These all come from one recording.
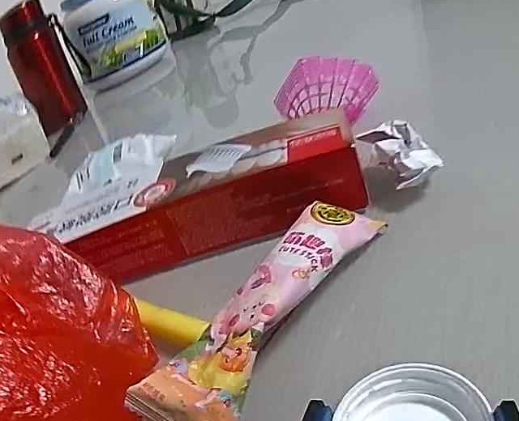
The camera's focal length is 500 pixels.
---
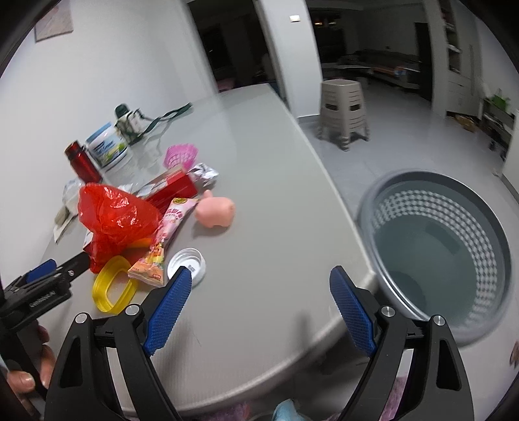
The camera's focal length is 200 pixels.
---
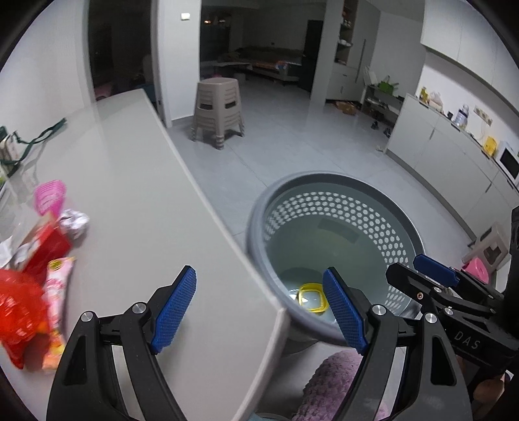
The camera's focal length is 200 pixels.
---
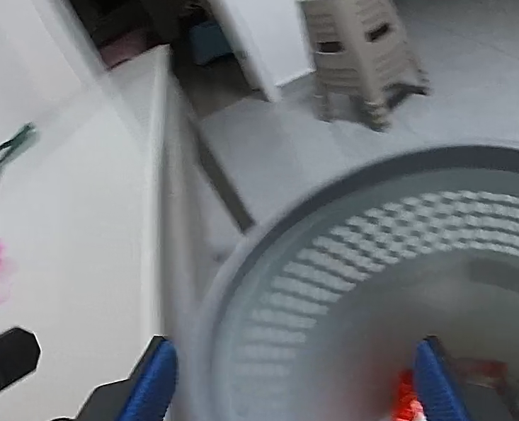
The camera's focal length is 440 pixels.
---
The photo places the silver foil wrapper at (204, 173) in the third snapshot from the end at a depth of twenty-seven centimetres.
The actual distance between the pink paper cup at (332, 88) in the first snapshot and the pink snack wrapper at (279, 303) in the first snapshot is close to eighteen centimetres.
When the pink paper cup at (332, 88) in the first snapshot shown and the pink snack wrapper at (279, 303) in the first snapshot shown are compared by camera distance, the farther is the pink paper cup.
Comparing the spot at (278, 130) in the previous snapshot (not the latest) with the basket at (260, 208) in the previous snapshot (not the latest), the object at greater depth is the spot at (278, 130) in the previous snapshot (not the latest).
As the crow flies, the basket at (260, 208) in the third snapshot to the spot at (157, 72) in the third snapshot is two hundred twenty-five centimetres.
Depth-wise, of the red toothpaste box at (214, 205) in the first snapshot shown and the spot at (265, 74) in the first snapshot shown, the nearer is the red toothpaste box at (214, 205) in the first snapshot shown.
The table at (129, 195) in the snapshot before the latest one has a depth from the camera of twenty-two centimetres.
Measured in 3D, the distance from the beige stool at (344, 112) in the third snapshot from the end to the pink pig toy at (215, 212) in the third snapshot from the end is one hundred sixty centimetres.
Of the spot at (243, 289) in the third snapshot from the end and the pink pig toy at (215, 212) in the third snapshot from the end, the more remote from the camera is the pink pig toy at (215, 212) in the third snapshot from the end.
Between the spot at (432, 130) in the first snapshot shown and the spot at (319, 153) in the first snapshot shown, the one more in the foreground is the spot at (319, 153) in the first snapshot shown.
